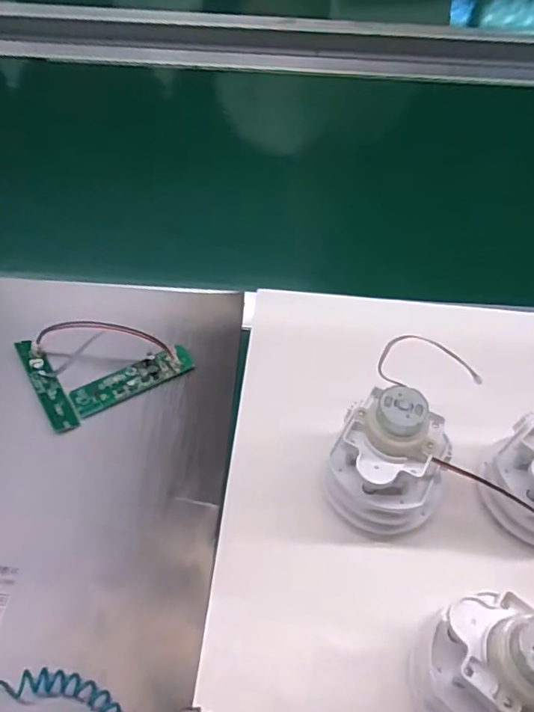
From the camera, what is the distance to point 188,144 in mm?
1397

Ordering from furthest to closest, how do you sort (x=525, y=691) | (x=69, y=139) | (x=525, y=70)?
1. (x=69, y=139)
2. (x=525, y=70)
3. (x=525, y=691)

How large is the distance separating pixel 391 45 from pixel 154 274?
2.678 feet

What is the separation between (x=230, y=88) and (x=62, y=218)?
0.518 m

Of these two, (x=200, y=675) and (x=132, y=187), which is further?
(x=132, y=187)

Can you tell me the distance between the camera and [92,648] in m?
0.270

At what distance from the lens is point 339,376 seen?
0.389 metres

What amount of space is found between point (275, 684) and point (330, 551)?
7.3 cm

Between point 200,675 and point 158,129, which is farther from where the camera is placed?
point 158,129

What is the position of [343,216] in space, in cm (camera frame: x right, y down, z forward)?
(17.4, -31.6, 125.7)

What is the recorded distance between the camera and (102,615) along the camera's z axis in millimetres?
280

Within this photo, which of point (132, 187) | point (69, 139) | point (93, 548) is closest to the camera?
point (93, 548)

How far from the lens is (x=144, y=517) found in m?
0.317

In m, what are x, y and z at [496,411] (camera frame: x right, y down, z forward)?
(0.154, 0.038, 0.373)

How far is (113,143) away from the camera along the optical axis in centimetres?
132.7

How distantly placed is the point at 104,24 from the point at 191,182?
1.542ft

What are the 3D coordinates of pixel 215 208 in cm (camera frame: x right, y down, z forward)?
(-14.1, -40.0, 150.2)

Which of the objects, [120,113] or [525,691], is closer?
[525,691]

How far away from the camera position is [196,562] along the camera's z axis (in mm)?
301

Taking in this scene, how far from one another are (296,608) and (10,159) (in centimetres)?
120.4

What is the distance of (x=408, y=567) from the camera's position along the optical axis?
308 millimetres

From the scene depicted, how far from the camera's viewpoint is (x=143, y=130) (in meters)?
1.338

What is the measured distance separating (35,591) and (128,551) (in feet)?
0.163
